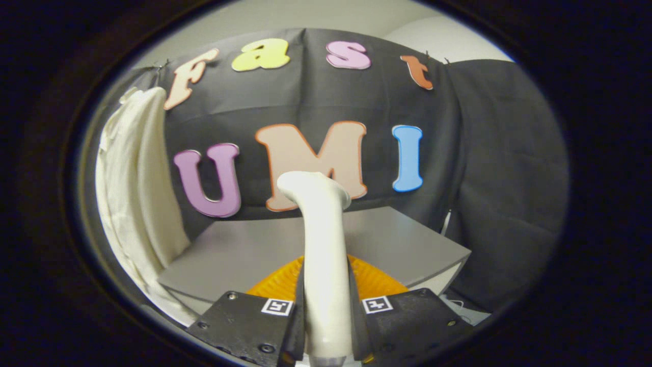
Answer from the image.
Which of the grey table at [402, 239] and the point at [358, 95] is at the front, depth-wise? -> The grey table at [402, 239]
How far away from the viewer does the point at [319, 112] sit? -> 50.2cm
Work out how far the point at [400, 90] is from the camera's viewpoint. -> 54.9cm
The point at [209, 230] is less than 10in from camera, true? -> No
